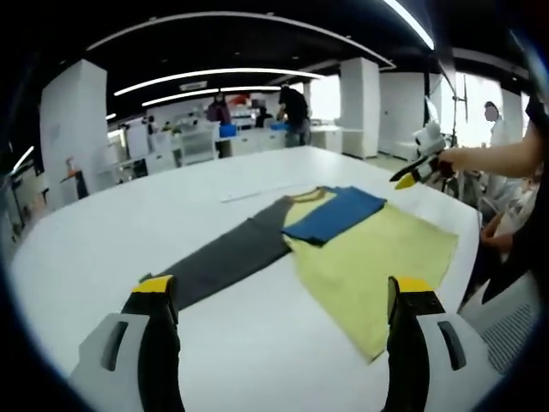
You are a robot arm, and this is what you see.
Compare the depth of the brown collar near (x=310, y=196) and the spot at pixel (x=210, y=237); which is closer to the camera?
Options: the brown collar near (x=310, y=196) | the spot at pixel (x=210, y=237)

the spot at pixel (x=210, y=237)

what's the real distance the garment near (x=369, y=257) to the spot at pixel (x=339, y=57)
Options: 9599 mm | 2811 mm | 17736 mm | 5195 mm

5195 mm

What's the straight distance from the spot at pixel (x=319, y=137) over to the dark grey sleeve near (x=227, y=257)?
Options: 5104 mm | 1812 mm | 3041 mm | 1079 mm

3041 mm

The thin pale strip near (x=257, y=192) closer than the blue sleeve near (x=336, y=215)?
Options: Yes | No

No

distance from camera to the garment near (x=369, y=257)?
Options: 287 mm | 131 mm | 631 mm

287 mm

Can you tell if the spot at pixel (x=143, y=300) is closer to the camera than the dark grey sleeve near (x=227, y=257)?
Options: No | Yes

Yes

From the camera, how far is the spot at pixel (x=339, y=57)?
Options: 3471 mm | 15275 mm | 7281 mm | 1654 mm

3471 mm

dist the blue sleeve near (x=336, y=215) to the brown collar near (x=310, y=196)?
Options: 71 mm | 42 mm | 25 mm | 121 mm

121 mm

